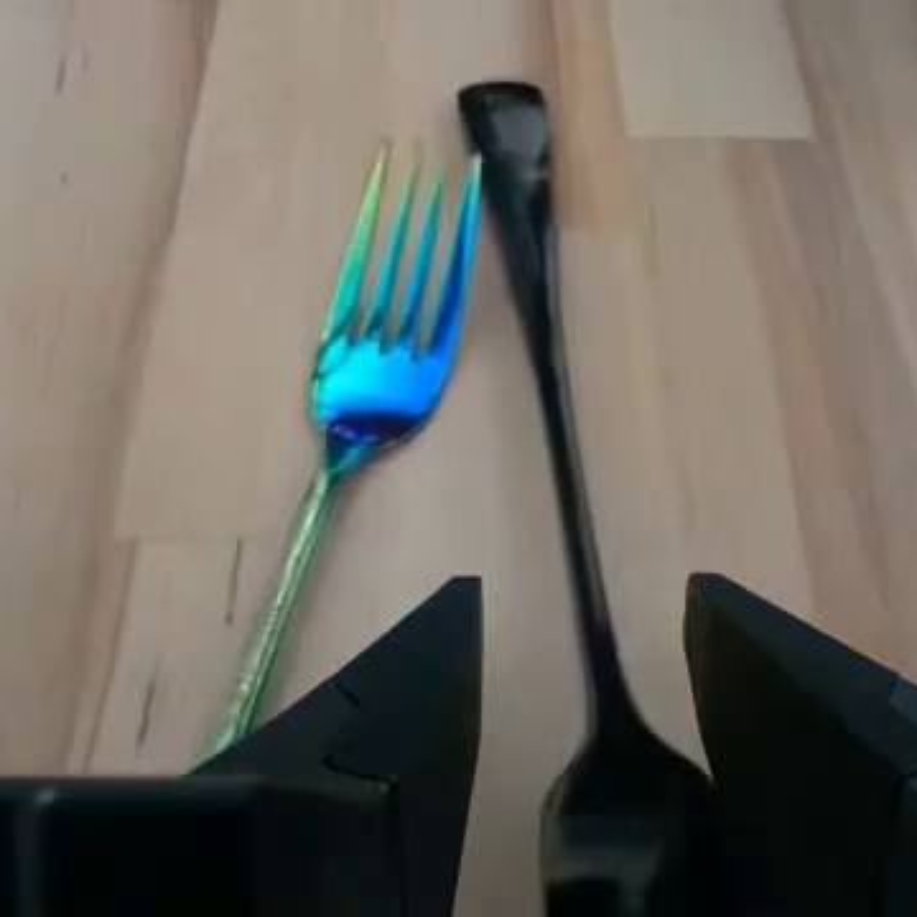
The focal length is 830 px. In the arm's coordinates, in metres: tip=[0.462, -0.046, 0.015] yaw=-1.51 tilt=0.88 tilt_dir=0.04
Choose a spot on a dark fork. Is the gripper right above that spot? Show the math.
Dark fork: pixel (627, 839)
Where the gripper would land: (581, 647)
Error right in the image ≈ 0.005 m
Error up in the image ≈ -0.026 m
Image right, in the arm's axes = (cos(yaw), sin(yaw)) = (cos(-1.51), sin(-1.51)) = (0.061, -0.998)
Image up, in the arm's axes = (-sin(yaw), cos(yaw)) = (0.998, 0.061)
Move = error right × image right + error up × image up = 0.005 × (0.061, -0.998) + (-0.026) × (0.998, 0.061) = (-0.026, -0.007) m
Target = tip + move = (0.462, -0.046) + (-0.026, -0.007) = (0.436, -0.053) m
Distance to move = √((-0.026)² + (-0.007)²) = 0.027 m
Lined up (within 0.02 m)? 0.027 ≥ 0.02, so no
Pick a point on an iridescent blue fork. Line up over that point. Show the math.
Iridescent blue fork: pixel (383, 365)
Where the gripper would land: (581, 647)
Error right in the image ≈ -0.033 m
Error up in the image ≈ 0.048 m
Image right, in the arm's axes = (cos(yaw), sin(yaw)) = (cos(-1.51), sin(-1.51)) = (0.061, -0.998)
Image up, in the arm's axes = (-sin(yaw), cos(yaw)) = (0.998, 0.061)
Move = error right × image right + error up × image up = -0.033 × (0.061, -0.998) + 0.048 × (0.998, 0.061) = (0.046, 0.036) m
Target = tip + move = (0.462, -0.046) + (0.046, 0.036) = (0.508, -0.010) m
Distance to move = √(0.046² + 0.036²) = 0.058 m
Already lined up (within 0.02 m)? 0.058 ≥ 0.02, so no
